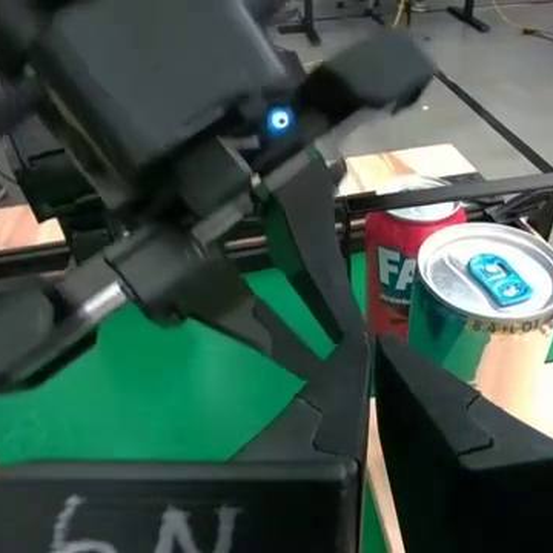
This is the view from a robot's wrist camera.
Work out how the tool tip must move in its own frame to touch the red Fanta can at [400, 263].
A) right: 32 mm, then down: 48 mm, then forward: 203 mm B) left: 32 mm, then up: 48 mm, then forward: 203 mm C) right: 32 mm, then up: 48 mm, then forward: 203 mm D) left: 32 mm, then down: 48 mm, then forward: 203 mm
A
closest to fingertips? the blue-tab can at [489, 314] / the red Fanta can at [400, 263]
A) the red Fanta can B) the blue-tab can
B
